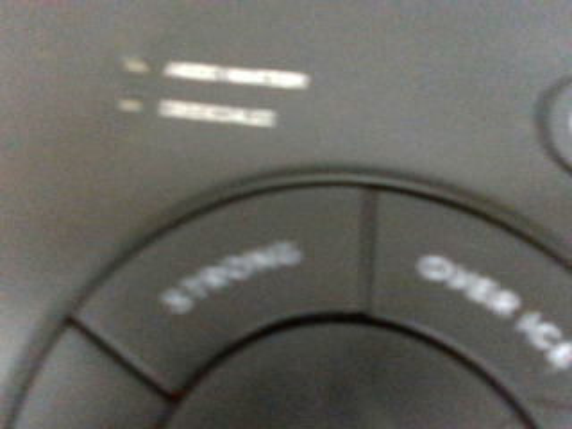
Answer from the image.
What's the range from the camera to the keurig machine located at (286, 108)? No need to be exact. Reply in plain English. Looking through the camera, the keurig machine located at (286, 108) is about 2 inches away.
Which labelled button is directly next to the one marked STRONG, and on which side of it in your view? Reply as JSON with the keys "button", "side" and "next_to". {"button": "OVER ICE", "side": "right", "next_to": "STRONG"}
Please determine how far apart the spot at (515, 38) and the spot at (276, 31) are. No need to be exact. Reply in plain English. The real-world distance between the spot at (515, 38) and the spot at (276, 31) is approximately 1 inch.
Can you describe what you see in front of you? I see a blurry close-up of a dark control panel, which looks like part of a coffee maker. A ring of curved buttons has pale lettering, and two small lines of text with indicator marks sit above it. Part of another round shape is visible at the right edge.
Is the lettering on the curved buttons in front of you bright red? No, the lettering on the curved buttons is white or pale grey, not red.
